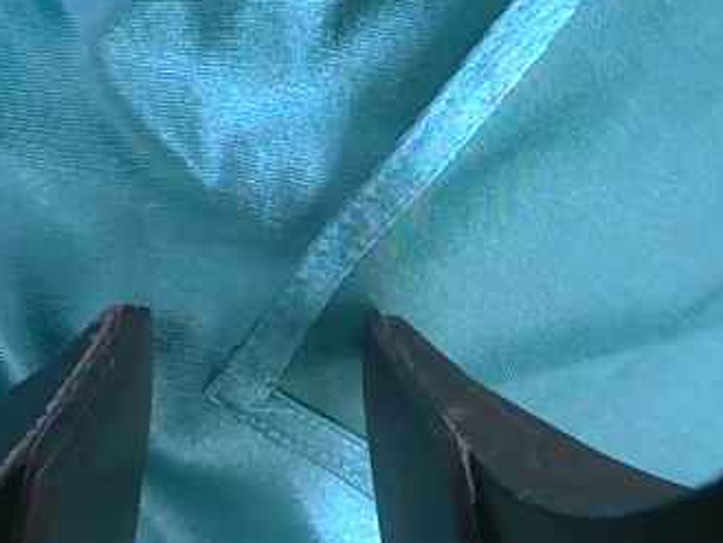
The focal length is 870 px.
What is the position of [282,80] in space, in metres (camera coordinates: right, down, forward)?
(-0.014, -0.034, 0.151)

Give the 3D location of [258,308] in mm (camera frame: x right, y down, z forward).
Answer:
(-19, 7, 158)

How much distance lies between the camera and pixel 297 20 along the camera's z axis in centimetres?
15.0

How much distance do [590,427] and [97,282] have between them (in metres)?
0.099

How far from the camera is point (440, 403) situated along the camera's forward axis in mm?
102

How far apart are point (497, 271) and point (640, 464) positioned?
0.051 meters

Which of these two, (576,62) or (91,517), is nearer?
(91,517)

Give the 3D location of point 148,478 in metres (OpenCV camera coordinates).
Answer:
(-0.040, 0.038, 0.159)

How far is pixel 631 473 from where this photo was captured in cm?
8.5

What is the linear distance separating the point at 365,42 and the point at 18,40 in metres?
0.060

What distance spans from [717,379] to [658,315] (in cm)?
1.9

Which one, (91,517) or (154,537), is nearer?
(91,517)

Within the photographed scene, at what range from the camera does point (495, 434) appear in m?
0.094

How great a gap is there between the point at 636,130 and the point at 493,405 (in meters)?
0.085

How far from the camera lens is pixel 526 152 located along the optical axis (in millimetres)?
163

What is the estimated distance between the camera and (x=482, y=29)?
0.155 meters

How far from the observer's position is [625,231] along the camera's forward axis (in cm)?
17.0

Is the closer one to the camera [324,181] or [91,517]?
[91,517]

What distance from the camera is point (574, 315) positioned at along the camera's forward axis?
0.562 feet

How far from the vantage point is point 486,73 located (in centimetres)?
15.7
